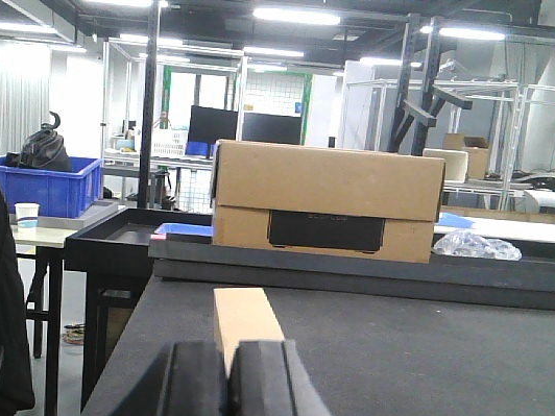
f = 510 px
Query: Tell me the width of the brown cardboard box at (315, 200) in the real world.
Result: approximately 0.22 m
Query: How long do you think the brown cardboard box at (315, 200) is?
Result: approximately 0.47 m
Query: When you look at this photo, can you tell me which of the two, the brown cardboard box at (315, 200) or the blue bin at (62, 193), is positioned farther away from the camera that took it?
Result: the blue bin
